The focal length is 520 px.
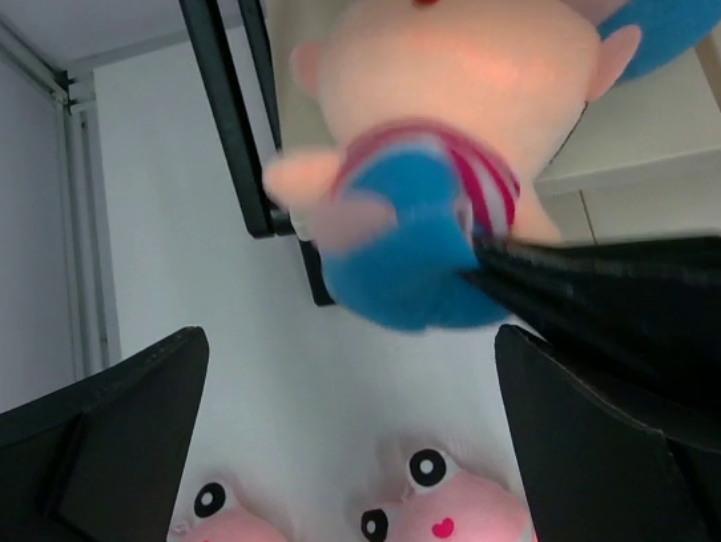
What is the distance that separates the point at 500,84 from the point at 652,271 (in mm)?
97

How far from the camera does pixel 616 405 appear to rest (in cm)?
8.7

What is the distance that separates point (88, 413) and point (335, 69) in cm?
16.2

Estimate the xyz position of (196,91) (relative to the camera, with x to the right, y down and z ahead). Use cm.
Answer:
(-18.6, -20.3, 58.0)

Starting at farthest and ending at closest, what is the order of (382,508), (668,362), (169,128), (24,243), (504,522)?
(169,128), (24,243), (382,508), (504,522), (668,362)

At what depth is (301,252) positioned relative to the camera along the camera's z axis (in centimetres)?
51.9

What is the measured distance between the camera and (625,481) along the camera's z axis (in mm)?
78

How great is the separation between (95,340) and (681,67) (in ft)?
1.809

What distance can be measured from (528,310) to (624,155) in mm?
166

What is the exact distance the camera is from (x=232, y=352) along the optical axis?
1.641 ft

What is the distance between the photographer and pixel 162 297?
52.1 centimetres

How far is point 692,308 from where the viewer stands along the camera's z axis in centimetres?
10.7

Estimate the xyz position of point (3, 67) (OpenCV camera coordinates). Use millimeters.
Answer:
(-383, -218, 541)

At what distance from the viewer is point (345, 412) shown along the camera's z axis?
47.6 cm

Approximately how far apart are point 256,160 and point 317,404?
272mm

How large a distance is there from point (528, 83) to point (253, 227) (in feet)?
0.537

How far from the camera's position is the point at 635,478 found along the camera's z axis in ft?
0.249

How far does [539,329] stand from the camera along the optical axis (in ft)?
0.462

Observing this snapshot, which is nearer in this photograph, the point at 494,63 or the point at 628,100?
the point at 494,63

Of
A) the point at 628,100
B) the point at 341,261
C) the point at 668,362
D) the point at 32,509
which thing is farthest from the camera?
the point at 628,100

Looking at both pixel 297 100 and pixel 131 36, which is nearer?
pixel 297 100

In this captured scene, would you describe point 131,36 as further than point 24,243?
Yes

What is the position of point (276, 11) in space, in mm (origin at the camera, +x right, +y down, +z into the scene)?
(-52, -160, 319)
